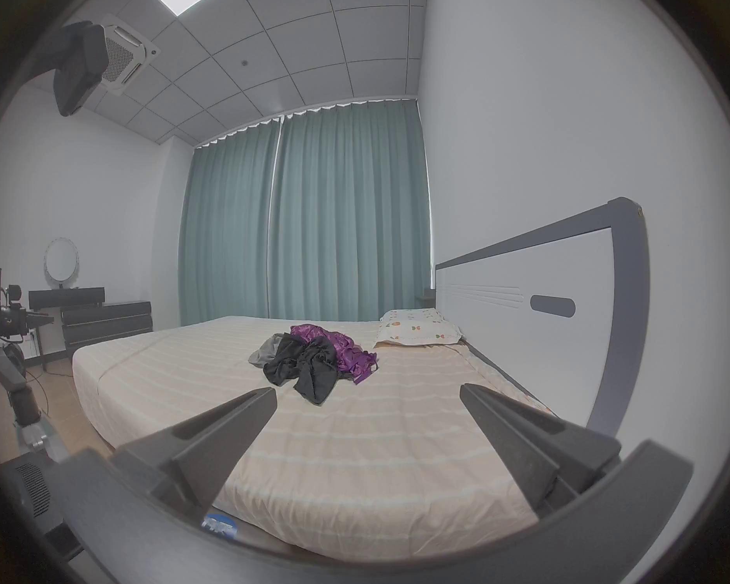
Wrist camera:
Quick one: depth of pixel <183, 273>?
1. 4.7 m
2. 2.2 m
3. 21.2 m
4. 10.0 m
2.
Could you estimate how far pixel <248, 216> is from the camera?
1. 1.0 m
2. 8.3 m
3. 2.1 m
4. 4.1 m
3.
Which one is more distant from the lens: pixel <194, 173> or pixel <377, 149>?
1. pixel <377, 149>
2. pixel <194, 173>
2.
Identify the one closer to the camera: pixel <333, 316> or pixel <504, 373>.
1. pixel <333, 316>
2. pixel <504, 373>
2.
